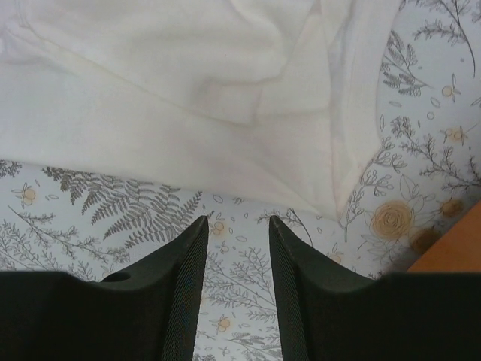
Question: left or right to line up w/ the white cloth at (121, 88)?
Answer: left

Question: After going 19 centimetres forward, am I still short of the white cloth at (121, 88)?
Answer: no

